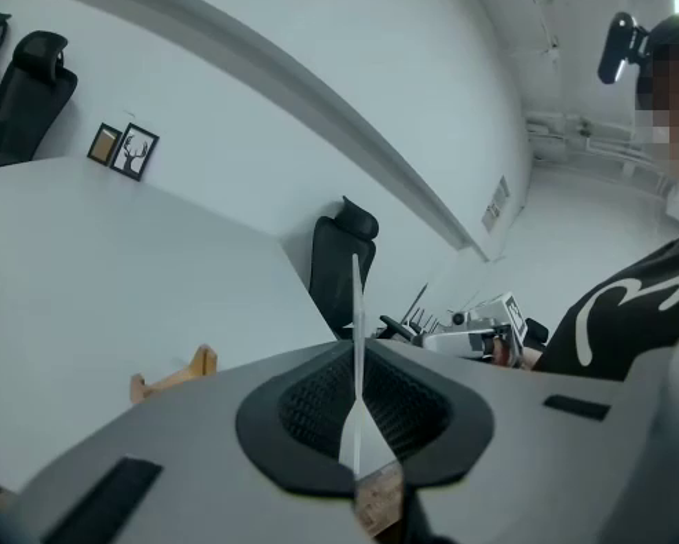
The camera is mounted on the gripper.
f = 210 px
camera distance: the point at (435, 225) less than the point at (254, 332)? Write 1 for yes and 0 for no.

0

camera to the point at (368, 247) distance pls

Around 46.8 inches

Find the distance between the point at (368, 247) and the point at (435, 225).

Around 27.2 inches

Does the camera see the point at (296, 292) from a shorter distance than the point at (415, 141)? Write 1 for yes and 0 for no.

1

